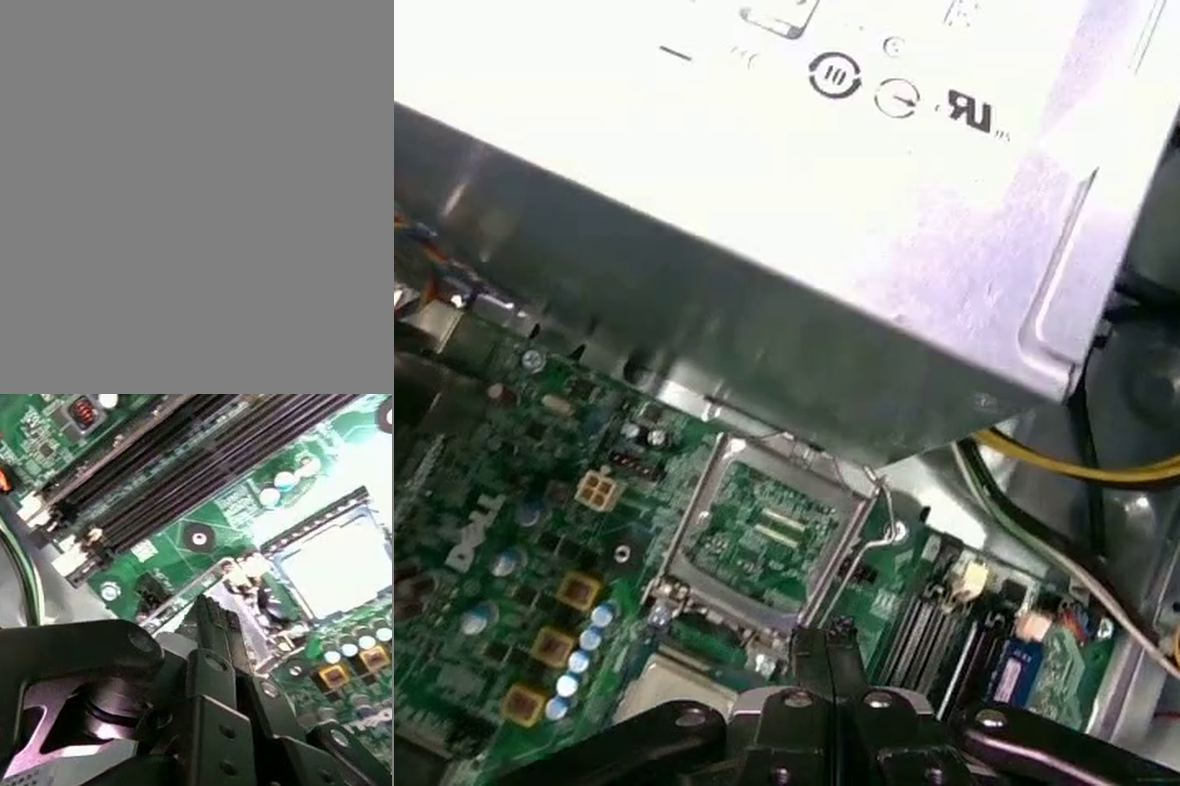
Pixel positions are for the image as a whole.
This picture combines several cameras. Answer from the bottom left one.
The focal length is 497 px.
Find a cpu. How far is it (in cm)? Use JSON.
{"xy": [343, 566], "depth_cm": 18.1}
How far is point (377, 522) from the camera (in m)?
0.174
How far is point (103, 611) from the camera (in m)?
0.223
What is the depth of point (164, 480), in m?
0.170
